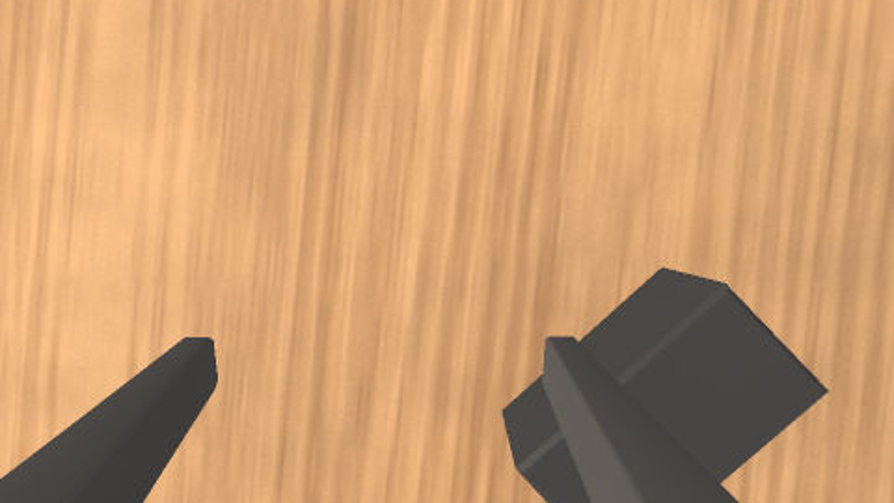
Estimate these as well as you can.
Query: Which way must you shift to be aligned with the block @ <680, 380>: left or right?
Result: Right
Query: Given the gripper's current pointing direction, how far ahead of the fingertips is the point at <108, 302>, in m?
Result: 0.046 m
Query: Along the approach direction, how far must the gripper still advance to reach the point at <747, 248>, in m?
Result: 0.037 m
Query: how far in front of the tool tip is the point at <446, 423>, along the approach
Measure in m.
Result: 0.031 m
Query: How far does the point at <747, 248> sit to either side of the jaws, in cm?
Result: Right by 9.6 cm
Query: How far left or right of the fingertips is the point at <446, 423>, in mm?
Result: Right by 16 mm
